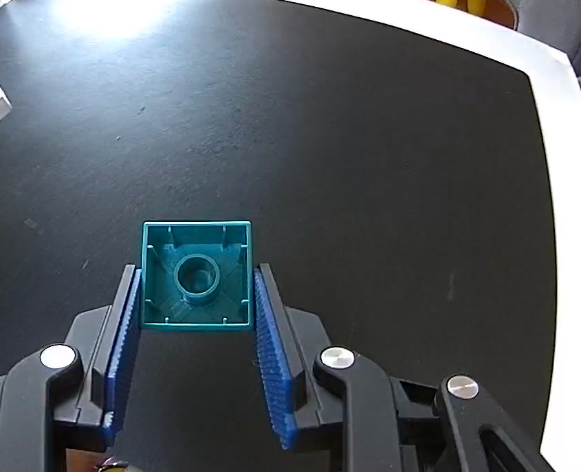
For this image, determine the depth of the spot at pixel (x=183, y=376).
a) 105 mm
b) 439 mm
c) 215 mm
c
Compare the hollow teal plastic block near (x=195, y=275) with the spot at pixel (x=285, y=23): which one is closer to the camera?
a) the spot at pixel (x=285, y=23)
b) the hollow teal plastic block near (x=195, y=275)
b
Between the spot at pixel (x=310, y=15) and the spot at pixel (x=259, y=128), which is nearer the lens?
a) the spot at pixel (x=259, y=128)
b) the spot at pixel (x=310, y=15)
a
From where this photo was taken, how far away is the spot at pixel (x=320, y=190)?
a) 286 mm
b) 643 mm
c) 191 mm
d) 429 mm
a
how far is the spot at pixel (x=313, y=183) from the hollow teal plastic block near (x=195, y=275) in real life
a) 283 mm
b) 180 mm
b
